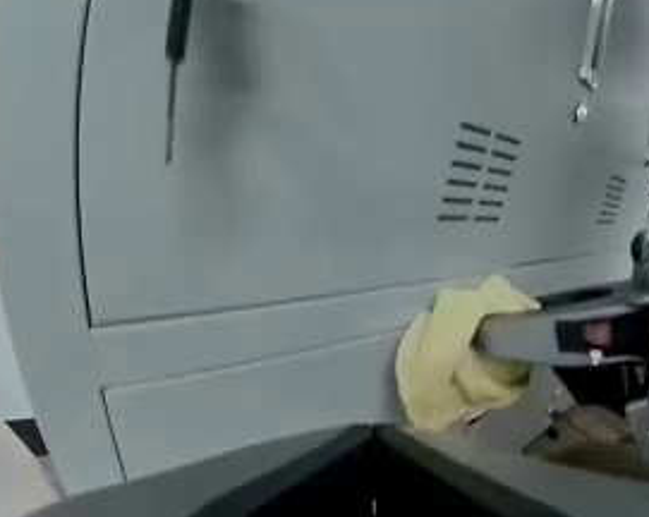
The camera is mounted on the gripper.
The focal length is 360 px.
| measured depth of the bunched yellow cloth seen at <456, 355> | 22 cm |
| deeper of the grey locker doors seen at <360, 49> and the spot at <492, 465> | The grey locker doors seen at <360, 49> |
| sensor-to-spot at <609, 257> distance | 44 cm |
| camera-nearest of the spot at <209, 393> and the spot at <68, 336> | The spot at <68, 336> |
